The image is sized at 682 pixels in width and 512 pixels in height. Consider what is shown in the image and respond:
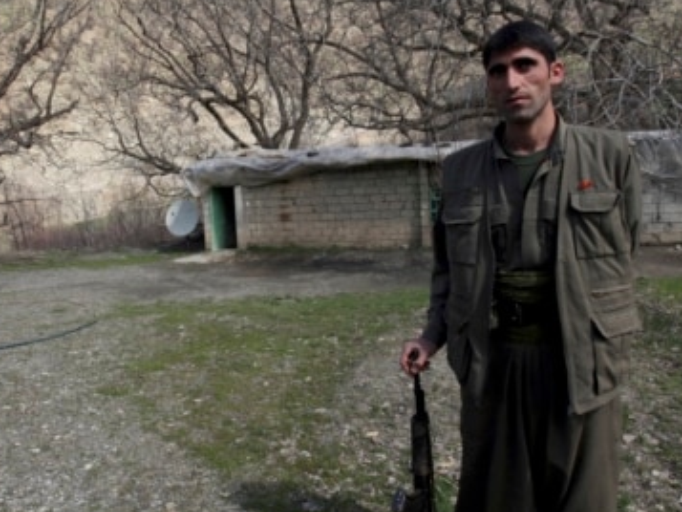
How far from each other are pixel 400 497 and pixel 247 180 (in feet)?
38.6

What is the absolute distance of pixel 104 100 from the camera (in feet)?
57.9

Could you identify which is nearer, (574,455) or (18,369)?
(574,455)

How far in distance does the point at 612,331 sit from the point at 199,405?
10.3 ft

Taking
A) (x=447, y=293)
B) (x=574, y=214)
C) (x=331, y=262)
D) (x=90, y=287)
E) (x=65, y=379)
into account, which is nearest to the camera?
(x=574, y=214)

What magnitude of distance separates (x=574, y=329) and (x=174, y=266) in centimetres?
1141

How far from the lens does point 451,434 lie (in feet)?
12.3

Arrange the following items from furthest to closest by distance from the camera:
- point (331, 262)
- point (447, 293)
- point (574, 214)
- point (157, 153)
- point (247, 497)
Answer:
point (157, 153), point (331, 262), point (247, 497), point (447, 293), point (574, 214)

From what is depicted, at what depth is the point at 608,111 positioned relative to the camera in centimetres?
891

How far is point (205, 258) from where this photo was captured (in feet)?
43.0

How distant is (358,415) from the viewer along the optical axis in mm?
4055

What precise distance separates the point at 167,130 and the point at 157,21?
149 inches

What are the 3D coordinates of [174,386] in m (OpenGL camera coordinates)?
(-1.37, -1.07, -4.61)

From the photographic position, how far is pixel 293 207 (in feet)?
44.2

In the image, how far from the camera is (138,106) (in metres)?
18.4

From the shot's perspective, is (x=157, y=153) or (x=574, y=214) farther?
(x=157, y=153)

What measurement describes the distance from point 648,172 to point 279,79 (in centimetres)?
985

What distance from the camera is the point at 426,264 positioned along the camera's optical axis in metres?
10.8

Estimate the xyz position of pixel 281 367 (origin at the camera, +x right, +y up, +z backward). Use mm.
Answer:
(-543, -994, -5124)

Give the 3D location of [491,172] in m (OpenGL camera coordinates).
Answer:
(0.48, 0.27, -1.92)

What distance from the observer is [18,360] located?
5.33 meters

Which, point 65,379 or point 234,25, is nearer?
point 65,379

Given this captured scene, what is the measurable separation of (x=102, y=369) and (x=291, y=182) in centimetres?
884
